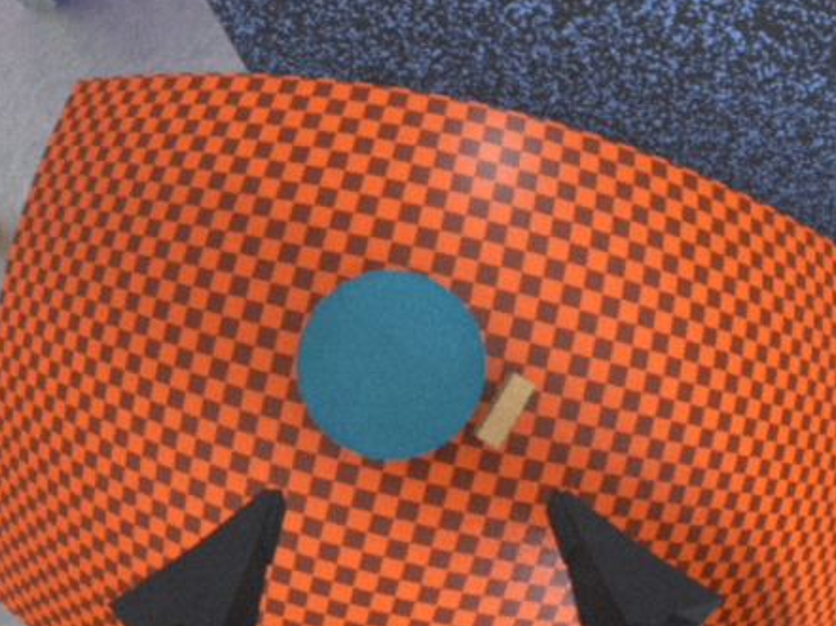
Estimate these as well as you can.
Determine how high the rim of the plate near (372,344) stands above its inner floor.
Approximately 10 mm.

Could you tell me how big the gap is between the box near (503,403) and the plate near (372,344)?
Approximately 9 mm.

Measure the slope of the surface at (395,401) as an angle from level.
Approximately 0°.

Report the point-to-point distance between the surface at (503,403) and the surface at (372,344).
Approximately 104 mm.

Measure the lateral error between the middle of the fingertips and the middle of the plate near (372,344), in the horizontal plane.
Approximately 53 mm.

